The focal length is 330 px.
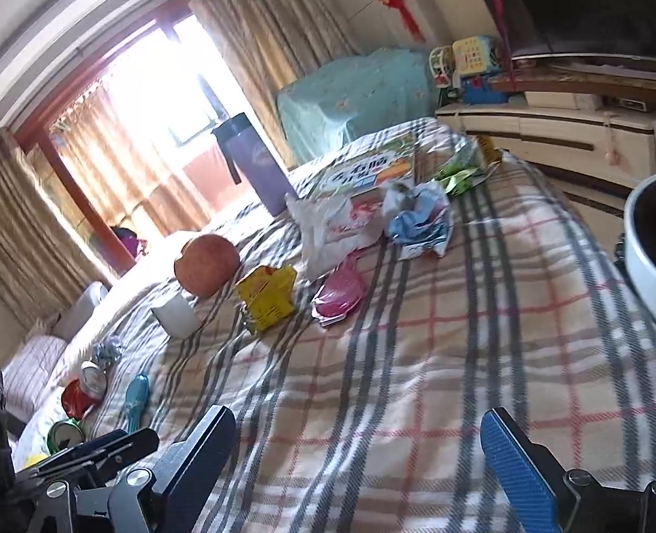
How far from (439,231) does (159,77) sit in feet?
12.19

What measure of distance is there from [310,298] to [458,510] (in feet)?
0.72

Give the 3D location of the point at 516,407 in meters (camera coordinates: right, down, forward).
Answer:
(0.087, 0.062, 0.123)

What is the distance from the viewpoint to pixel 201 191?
3647 mm

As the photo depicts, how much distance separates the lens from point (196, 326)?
0.36 metres

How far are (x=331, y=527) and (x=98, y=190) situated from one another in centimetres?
426.5

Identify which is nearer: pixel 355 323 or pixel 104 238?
pixel 355 323

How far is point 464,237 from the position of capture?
245mm

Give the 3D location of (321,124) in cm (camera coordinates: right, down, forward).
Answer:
(-5.0, -83.5, 180.3)

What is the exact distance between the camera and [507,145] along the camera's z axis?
3.996 feet

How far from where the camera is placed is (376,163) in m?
0.44

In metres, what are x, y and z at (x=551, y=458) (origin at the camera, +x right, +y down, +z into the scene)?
(0.059, 0.049, 0.061)

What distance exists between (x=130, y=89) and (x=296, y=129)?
2.26 metres

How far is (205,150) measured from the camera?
3.48m

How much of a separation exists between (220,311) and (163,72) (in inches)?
139.07

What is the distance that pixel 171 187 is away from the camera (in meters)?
3.52

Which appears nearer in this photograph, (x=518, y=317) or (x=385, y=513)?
(x=385, y=513)

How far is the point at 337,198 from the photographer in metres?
0.28

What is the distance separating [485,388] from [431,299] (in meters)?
0.08

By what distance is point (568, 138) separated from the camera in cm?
88.8

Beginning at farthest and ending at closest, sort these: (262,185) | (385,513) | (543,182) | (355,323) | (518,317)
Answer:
(262,185)
(543,182)
(355,323)
(518,317)
(385,513)

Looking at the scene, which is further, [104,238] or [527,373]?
[104,238]

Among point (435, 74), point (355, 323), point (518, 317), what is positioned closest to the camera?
point (518, 317)
